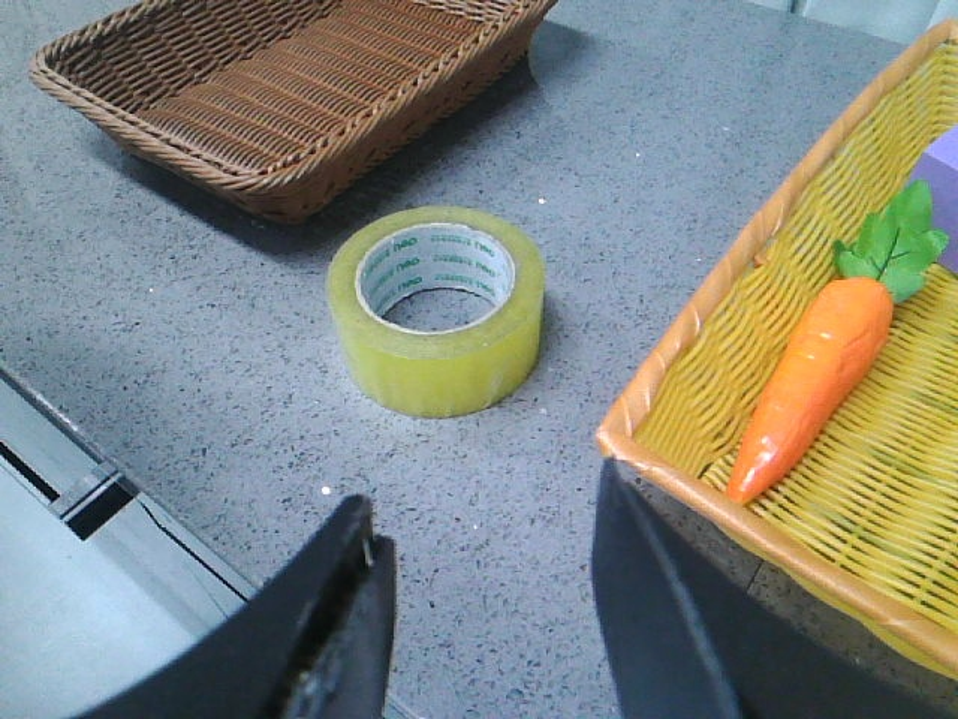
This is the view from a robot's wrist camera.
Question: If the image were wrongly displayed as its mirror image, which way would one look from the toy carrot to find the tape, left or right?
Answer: Right

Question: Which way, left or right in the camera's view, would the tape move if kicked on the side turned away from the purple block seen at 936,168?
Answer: Right

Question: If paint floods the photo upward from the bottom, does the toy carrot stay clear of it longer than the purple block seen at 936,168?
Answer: No

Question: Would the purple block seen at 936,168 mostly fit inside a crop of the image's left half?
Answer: No

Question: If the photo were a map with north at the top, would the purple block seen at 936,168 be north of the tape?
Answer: Yes

